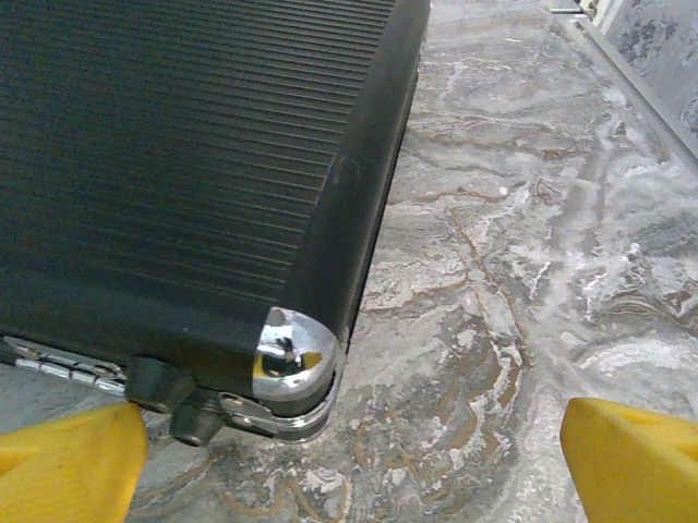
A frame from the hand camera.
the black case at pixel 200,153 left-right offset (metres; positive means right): -0.043
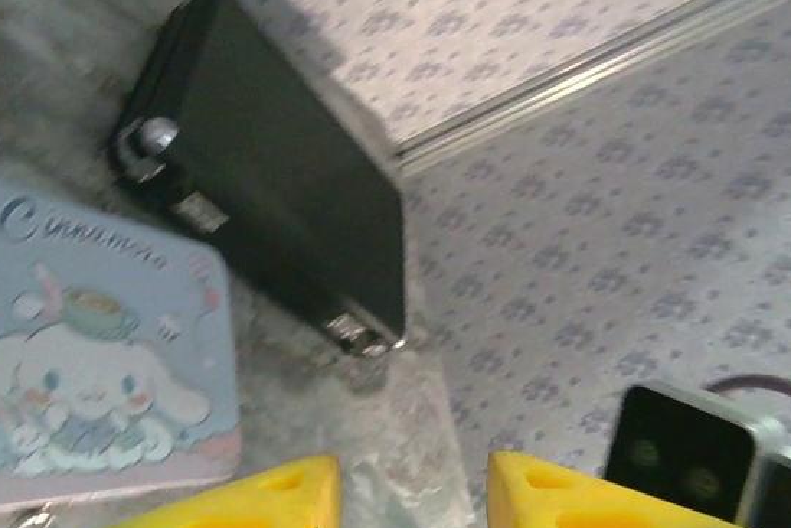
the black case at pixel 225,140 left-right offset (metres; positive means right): -0.128
